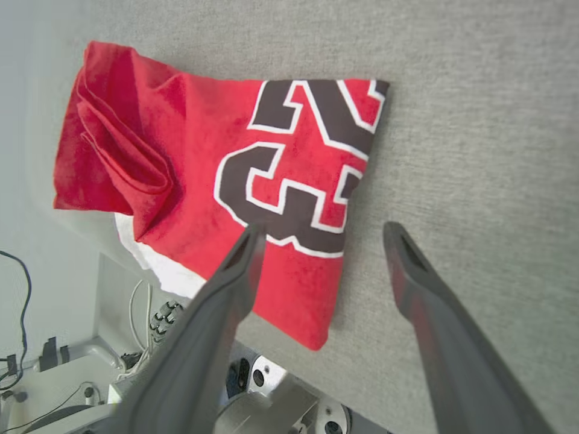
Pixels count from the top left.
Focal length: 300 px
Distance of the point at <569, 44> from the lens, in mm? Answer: The depth is 91 mm.
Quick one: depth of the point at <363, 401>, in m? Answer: The point at <363, 401> sits about 0.163 m away.
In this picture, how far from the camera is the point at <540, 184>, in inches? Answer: Estimated at 4.0 in.
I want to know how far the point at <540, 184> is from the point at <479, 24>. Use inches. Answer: Approximately 2.7 in.
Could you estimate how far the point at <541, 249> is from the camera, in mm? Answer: Roughly 103 mm.
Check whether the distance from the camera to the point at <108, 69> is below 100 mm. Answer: no
